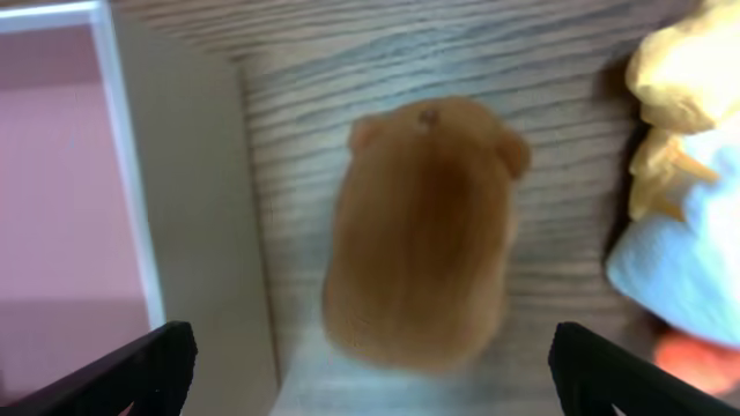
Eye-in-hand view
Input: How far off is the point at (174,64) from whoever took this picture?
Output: I'd say 0.140 metres.
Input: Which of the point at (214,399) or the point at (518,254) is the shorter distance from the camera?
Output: The nearer one is the point at (214,399).
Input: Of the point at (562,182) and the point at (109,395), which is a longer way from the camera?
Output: The farther one is the point at (562,182).
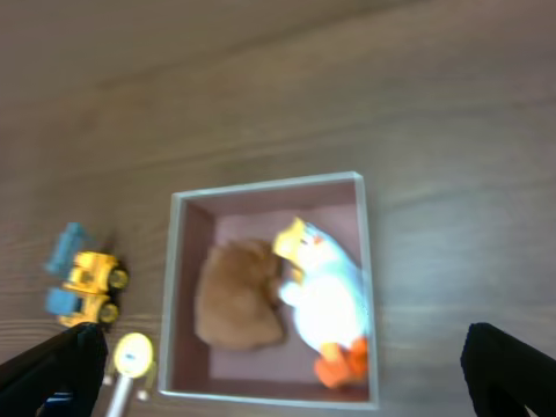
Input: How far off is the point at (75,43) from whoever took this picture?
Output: I'd say 0.530 metres.
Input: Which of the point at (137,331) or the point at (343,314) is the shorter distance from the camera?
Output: The nearer one is the point at (343,314).
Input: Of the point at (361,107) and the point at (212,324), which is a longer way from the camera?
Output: The farther one is the point at (361,107).
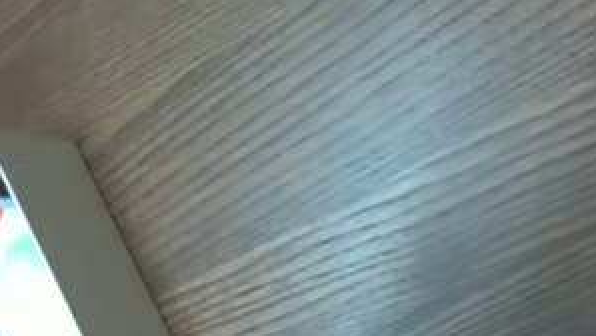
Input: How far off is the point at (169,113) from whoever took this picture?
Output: I'd say 0.416 metres.
